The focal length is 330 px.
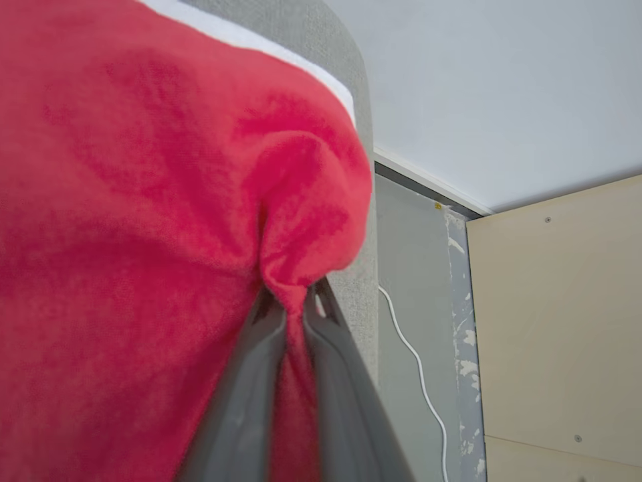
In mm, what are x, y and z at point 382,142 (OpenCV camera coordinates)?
(126, -202, 697)

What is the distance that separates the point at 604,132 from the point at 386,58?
18.35 inches

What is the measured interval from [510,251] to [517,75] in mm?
498

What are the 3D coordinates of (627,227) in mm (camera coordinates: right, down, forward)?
(642, -29, 691)

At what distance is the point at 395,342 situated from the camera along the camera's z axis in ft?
2.339

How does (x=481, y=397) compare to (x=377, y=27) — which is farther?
(x=481, y=397)

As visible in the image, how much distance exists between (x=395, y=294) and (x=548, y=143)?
1.423 ft

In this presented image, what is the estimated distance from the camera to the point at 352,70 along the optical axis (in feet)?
0.982

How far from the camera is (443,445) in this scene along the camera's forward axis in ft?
2.321

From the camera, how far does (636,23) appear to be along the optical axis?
44.3cm

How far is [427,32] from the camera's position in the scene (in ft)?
1.532

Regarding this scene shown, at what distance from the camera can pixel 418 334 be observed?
0.763 m

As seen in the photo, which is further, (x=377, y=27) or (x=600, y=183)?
(x=600, y=183)

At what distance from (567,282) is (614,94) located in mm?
406

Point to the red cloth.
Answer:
(77, 200)

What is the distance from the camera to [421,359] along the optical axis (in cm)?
74.4

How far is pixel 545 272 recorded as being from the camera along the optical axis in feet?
2.638
